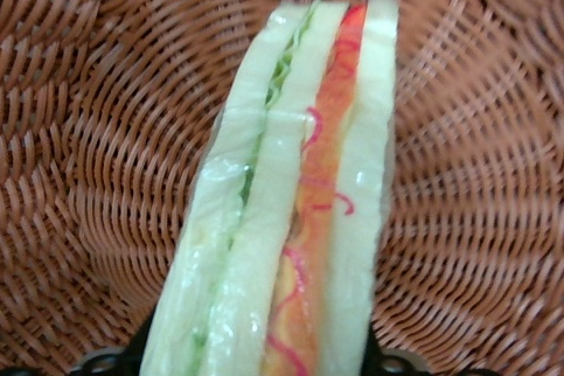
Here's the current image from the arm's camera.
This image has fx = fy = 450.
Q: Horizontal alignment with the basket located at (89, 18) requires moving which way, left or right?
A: left
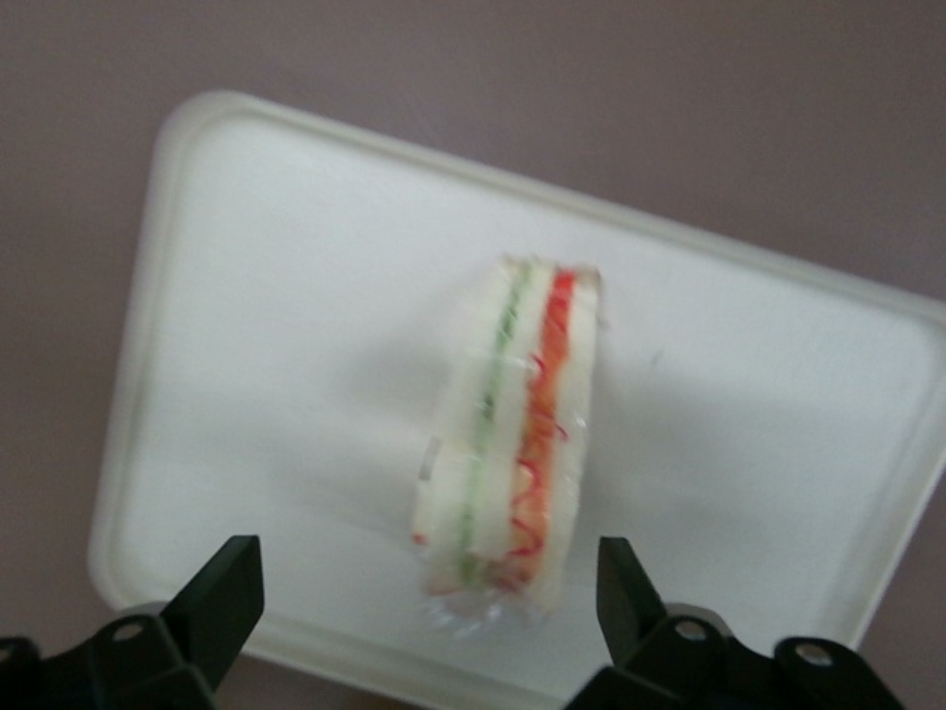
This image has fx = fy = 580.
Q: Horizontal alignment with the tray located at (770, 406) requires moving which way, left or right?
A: right
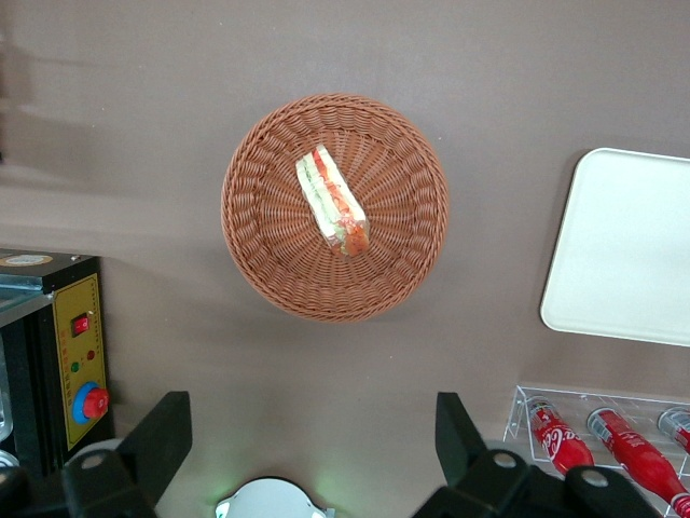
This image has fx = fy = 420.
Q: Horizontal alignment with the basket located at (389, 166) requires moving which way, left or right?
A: right
